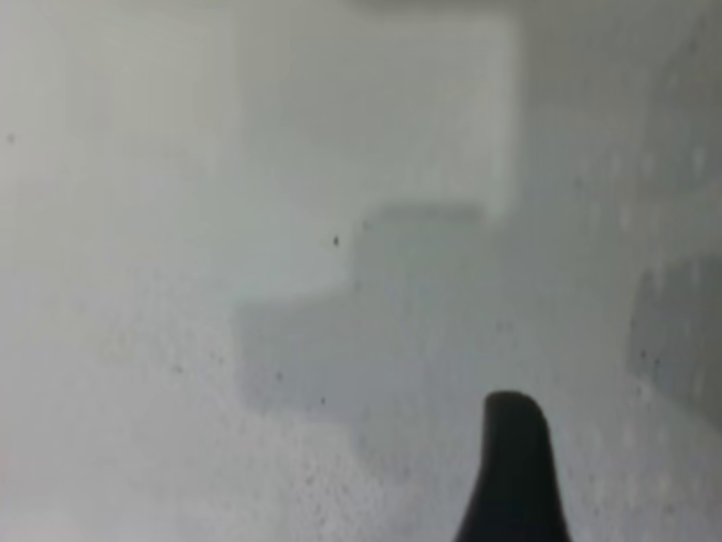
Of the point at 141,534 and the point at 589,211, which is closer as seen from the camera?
the point at 589,211

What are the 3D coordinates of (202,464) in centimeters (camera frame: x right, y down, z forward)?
(-3.3, 4.0, 18.8)

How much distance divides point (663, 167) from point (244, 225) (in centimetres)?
7.8

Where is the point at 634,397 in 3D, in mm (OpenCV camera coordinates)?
(53, 24, 171)

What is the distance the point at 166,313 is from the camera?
0.180 metres

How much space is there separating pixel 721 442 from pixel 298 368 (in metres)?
0.084

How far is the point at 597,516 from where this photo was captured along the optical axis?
0.179m

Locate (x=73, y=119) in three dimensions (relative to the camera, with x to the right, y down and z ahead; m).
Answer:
(-0.054, -0.029, 0.170)

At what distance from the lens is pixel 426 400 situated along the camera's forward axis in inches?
6.99

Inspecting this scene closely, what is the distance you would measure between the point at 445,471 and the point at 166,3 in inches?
4.13

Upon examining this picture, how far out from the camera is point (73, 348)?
7.27 inches

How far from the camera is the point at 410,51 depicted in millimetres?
158

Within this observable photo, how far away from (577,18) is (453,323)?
0.061 m

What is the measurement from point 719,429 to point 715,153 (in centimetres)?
5.4

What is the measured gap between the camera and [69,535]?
198 millimetres

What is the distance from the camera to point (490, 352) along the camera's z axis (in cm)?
17.3

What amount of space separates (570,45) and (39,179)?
10.3 cm

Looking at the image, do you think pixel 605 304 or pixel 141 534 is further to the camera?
pixel 141 534

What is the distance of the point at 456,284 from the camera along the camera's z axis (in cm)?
17.0

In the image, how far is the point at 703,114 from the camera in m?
0.154

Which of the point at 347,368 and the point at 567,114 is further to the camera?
the point at 347,368
